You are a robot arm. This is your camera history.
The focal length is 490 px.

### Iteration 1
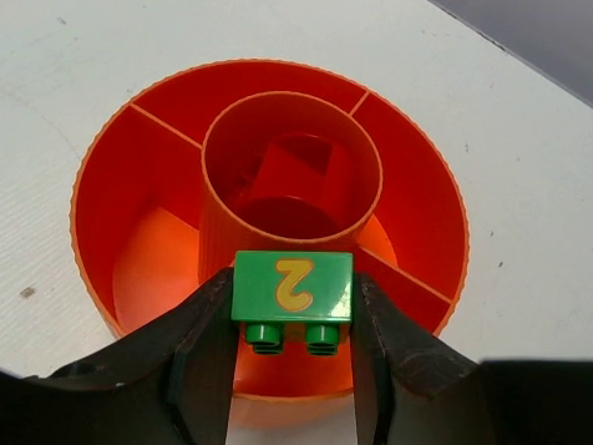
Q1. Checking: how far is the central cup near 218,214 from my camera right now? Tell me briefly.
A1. Close to 15.6 cm.

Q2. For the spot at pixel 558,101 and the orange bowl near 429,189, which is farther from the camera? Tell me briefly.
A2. The spot at pixel 558,101.


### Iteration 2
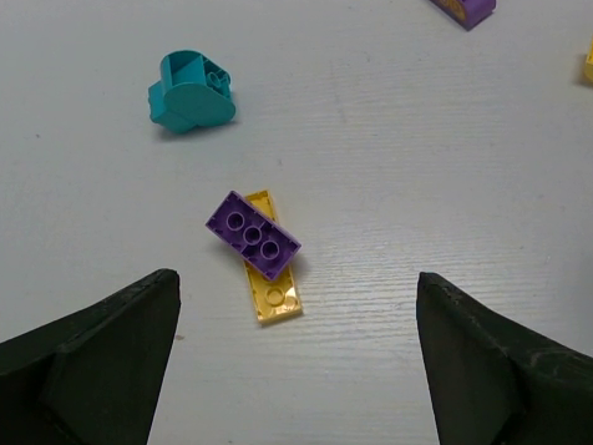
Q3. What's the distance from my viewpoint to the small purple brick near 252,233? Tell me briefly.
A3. Around 34.4 cm.


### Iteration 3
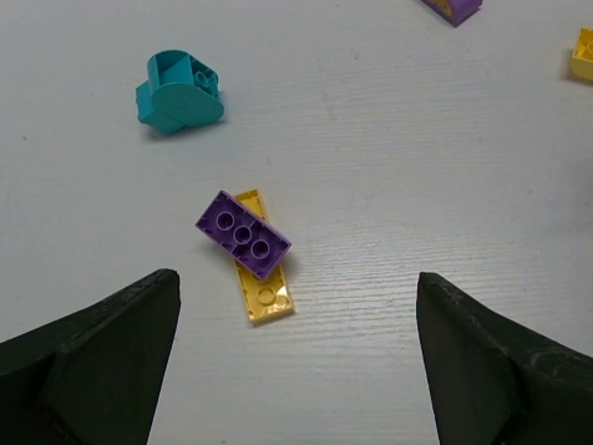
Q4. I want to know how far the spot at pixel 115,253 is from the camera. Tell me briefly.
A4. The camera is 37.9 cm from the spot at pixel 115,253.

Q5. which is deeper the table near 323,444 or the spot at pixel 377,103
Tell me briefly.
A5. I'd go with the spot at pixel 377,103.

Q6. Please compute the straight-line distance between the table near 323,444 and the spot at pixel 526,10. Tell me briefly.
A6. They're about 38.8 cm apart.


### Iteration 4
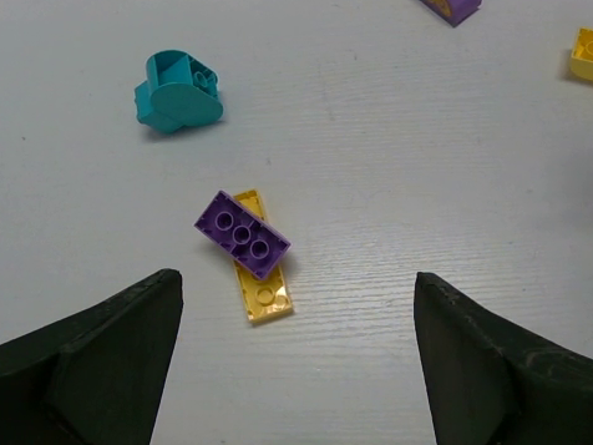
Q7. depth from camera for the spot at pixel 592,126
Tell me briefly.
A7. Depth: 37.1 cm.

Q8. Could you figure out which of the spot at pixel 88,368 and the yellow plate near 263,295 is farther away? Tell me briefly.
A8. The yellow plate near 263,295.

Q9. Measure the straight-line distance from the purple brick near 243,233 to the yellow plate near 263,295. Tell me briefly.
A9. Best guess: 4.6 cm.

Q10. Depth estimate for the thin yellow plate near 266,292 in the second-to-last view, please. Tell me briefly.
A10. 34.5 cm, roughly.

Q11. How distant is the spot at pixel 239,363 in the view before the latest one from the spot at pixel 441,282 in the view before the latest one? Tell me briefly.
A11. I'd say 23.7 cm.

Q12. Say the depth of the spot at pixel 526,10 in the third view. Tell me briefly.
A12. I'd say 41.6 cm.

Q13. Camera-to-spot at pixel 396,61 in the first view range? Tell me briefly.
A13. 38.2 cm.

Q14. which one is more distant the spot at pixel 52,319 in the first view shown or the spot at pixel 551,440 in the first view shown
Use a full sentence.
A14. The spot at pixel 52,319 in the first view shown sits farther back.

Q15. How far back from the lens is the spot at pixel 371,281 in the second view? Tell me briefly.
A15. Around 35.0 cm.

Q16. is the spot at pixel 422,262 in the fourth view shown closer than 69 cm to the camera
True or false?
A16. True

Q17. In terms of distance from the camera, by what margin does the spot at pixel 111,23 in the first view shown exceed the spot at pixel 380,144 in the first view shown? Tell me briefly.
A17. It's 11.9 cm farther away.

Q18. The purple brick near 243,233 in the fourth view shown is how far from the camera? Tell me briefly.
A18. It's about 34.4 cm away.

